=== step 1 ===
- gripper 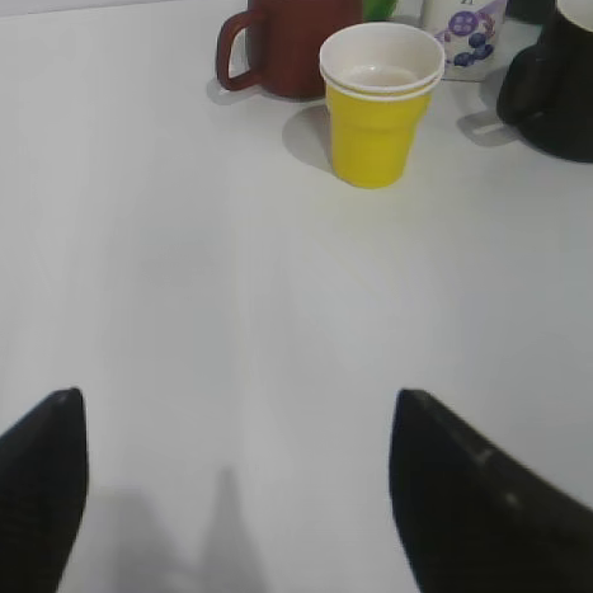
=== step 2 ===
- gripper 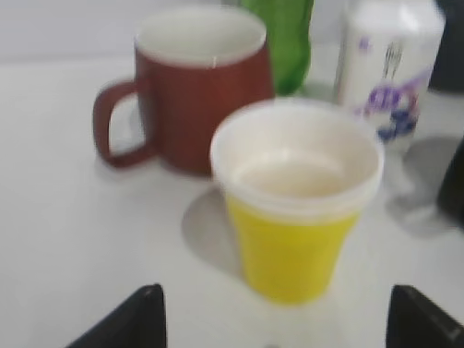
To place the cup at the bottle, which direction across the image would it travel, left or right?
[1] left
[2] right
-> 2
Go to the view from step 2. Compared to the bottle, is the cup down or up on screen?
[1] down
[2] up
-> 1
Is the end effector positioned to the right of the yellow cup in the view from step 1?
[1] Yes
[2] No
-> 2
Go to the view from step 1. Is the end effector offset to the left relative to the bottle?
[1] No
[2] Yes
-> 2
